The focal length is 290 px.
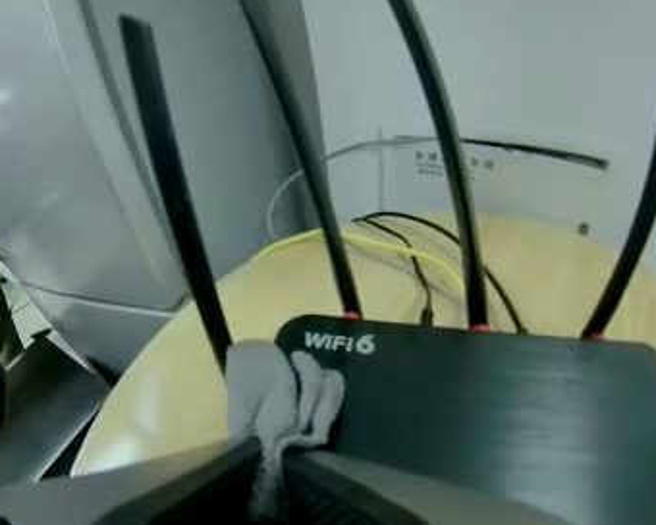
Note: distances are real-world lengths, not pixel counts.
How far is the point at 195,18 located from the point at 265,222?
0.38m

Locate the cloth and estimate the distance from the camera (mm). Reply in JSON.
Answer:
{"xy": [284, 396], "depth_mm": 118}

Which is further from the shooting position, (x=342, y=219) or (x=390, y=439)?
(x=342, y=219)

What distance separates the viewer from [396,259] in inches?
12.00

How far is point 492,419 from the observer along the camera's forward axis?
0.392 feet

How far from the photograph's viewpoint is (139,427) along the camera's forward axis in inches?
6.38

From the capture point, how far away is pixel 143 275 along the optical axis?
0.943 feet

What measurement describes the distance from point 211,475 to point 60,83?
30.9cm

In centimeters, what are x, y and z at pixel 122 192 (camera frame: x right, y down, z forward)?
(-19.4, -7.2, 23.5)

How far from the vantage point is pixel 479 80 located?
33.2cm

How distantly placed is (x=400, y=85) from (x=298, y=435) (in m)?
0.43

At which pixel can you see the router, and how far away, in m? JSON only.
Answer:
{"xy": [525, 415], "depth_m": 0.118}

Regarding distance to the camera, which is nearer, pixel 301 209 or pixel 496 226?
pixel 496 226

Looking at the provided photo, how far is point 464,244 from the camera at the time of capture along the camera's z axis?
0.15 metres

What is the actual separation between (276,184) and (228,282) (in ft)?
1.28

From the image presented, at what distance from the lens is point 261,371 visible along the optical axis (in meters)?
0.13

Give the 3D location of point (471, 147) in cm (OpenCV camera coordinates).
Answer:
(19.4, -15.3, 37.2)

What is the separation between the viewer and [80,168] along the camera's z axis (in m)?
0.22

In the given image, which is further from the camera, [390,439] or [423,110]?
[423,110]
